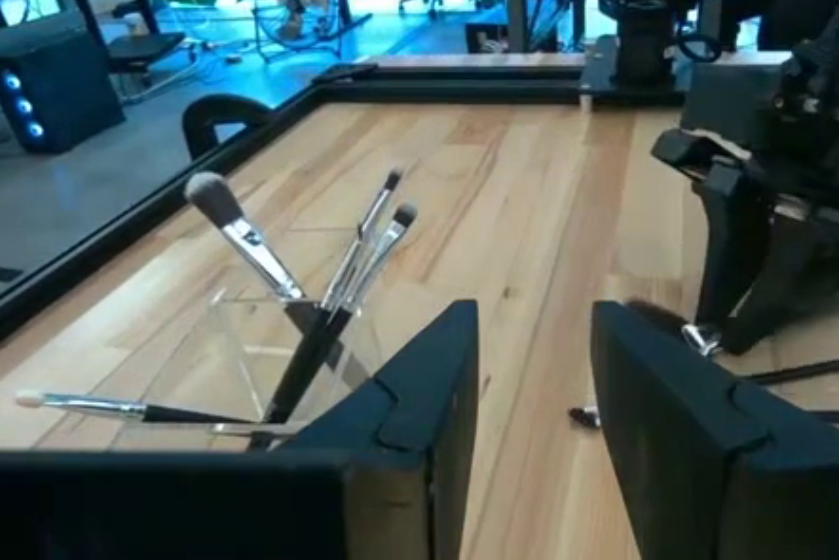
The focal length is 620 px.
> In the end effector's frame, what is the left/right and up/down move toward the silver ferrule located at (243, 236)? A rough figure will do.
12cm left and 5cm down
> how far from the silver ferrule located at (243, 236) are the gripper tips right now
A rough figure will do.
21cm
